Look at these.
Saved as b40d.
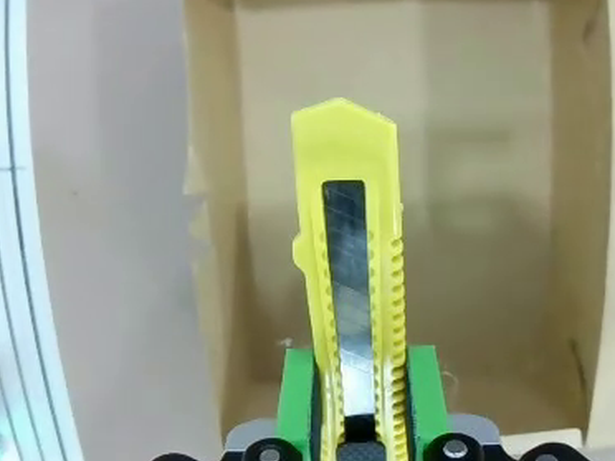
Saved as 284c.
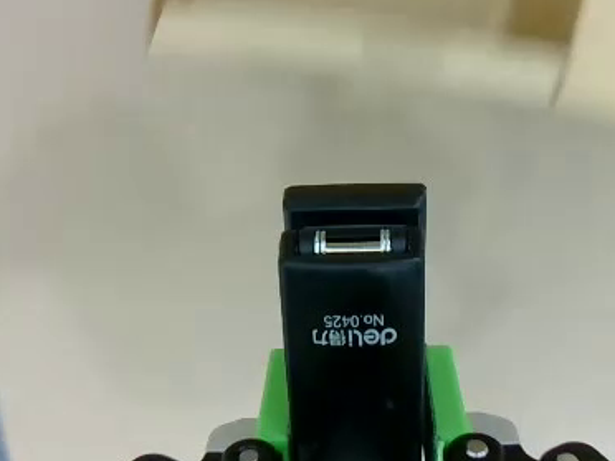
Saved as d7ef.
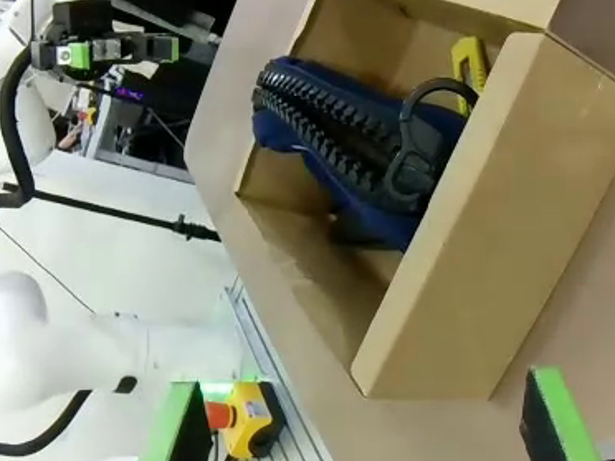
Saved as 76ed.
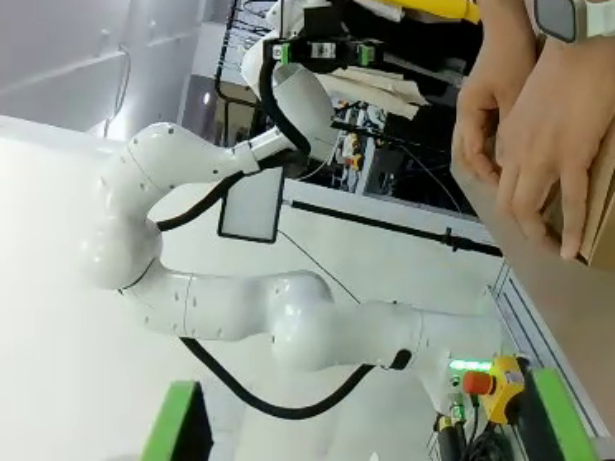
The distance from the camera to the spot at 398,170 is 135 inches.
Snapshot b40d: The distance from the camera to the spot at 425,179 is 13 inches.
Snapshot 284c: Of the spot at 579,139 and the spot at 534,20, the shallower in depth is the spot at 534,20.
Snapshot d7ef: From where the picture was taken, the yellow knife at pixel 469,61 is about 14 inches away.
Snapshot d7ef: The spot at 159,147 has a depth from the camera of 123 inches.
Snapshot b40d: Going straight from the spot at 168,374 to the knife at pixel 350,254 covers 11 inches.
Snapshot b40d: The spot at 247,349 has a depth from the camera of 13 inches.
